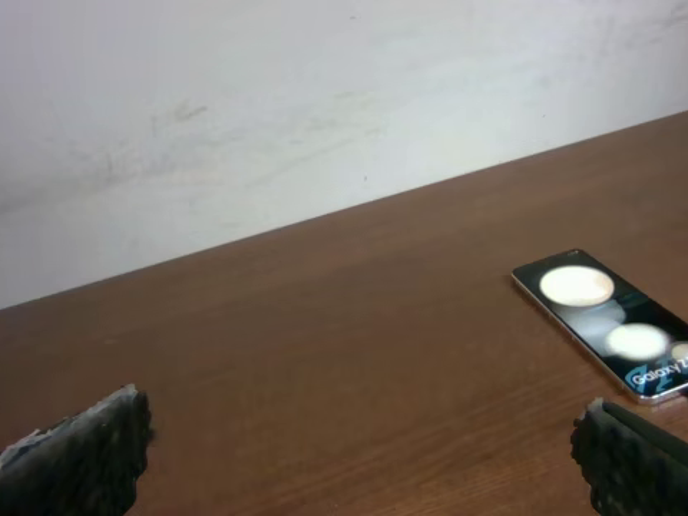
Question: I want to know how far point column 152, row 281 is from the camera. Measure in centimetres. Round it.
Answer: Around 58 cm.

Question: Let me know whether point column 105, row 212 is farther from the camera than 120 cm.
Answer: No

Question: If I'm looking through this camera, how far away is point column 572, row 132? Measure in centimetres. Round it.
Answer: I'd say 64 cm.

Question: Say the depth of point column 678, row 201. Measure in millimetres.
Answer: 451 mm from the camera.

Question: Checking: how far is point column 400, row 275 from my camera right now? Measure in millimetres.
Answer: It's about 458 mm away.

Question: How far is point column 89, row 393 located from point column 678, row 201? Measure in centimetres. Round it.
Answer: Around 59 cm, point to point.

